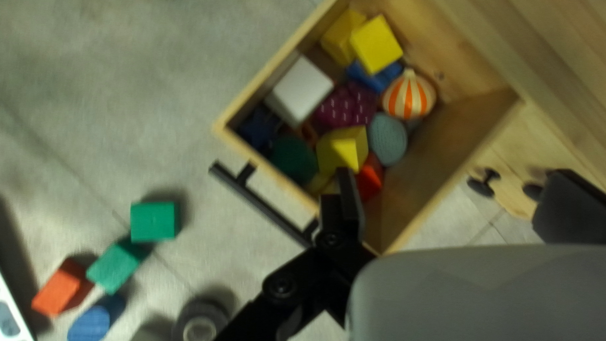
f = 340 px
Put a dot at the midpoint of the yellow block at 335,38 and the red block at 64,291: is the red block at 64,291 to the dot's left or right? left
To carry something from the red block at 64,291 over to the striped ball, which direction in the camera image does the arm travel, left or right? right
